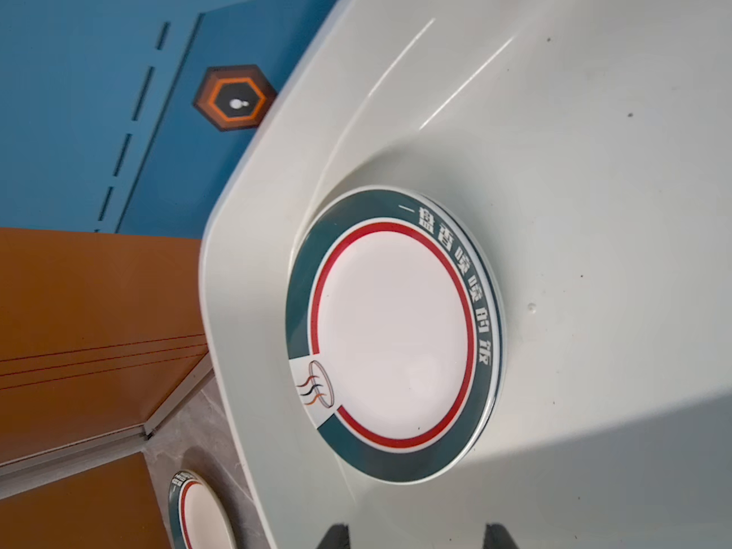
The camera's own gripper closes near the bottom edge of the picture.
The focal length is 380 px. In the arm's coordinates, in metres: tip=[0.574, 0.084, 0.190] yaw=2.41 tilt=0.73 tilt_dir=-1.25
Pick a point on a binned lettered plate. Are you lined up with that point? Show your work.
Binned lettered plate: pixel (391, 308)
Where the gripper would land, going straight down: (582, 386)
Error right in the image ≈ -0.129 m
Error up in the image ≈ 0.039 m
Image right, in the arm's axes = (cos(yaw), sin(yaw)) = (cos(2.41), sin(2.41)) = (-0.744, 0.668)
Image up, in the arm's axes = (-sin(yaw), cos(yaw)) = (-0.668, -0.744)
Move = error right * image right + error up * image up = -0.129 * (-0.744, 0.668) + 0.039 * (-0.668, -0.744) = (0.070, -0.115) m
Goal = tip + move = (0.574, 0.084) + (0.070, -0.115) = (0.644, -0.031) m
Length of the move = sqrt(0.070^2 + (-0.115)^2) = 0.135 m
Lined up (within 0.02 m)? 0.135 >= 0.02, so no
